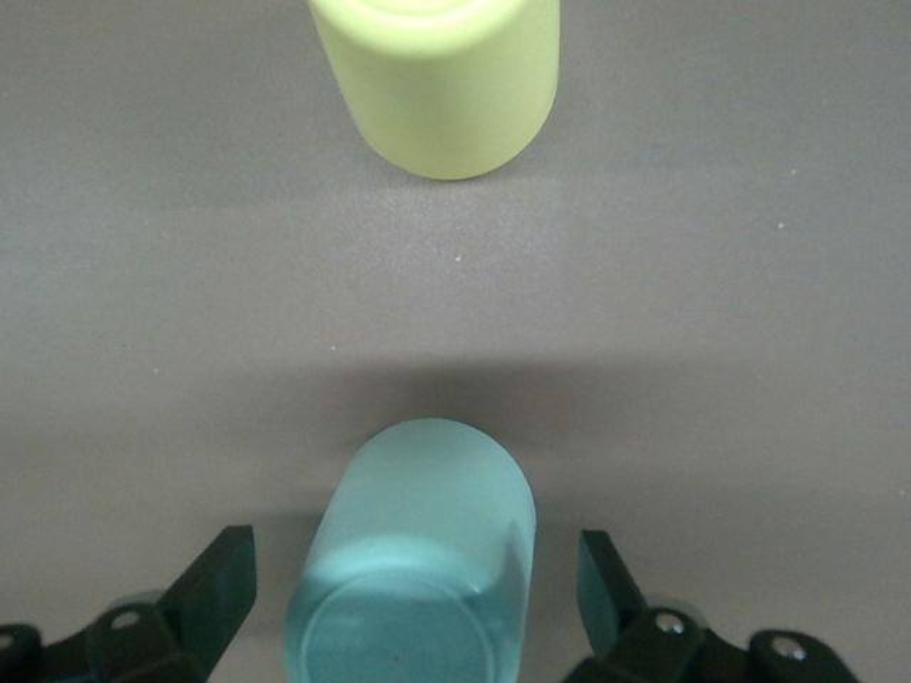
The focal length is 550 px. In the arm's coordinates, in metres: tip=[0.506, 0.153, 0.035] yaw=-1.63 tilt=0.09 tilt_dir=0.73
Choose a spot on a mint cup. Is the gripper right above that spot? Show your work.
Mint cup: at (416, 557)
Going straight down, the gripper lands at: (422, 544)
Error right in the picture ≈ 0.004 m
Error up in the picture ≈ 0.014 m (measured in the arm's xy plane; from this camera angle, the point appears below the landing spot)
Picture right, in the arm's axes = (cos(yaw), sin(yaw)) = (cos(-1.63), sin(-1.63)) = (-0.059, -0.998)
Picture up, in the arm's axes = (-sin(yaw), cos(yaw)) = (0.998, -0.059)
Move = error right × picture right + error up × picture up = 0.004 × (-0.059, -0.998) + 0.014 × (0.998, -0.059) = (0.014, -0.005) m
New position = tip + move = (0.506, 0.153) + (0.014, -0.005) = (0.520, 0.148) m
Distance to move = √(0.014² + (-0.005)²) = 0.015 m
Lined up (within 0.02 m)? 0.015 < 0.02, so yes
